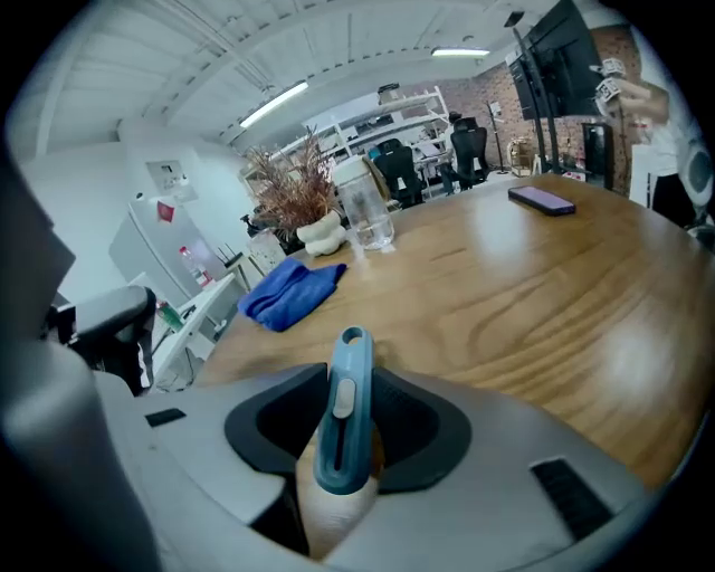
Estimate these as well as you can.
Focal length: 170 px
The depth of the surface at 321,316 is 217 mm.
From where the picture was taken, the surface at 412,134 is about 2228 mm away.
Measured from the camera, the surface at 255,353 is 209 mm away.
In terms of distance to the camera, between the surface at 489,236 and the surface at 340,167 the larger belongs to the surface at 340,167.
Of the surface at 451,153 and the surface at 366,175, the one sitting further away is the surface at 451,153.
